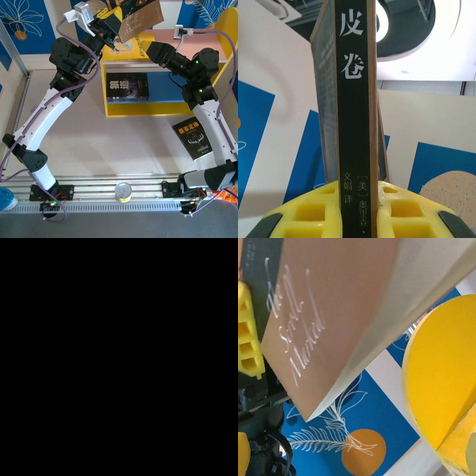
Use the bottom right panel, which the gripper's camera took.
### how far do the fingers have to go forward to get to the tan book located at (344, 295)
2.8cm from the fingertips.

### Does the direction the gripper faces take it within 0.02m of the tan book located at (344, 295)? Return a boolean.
False

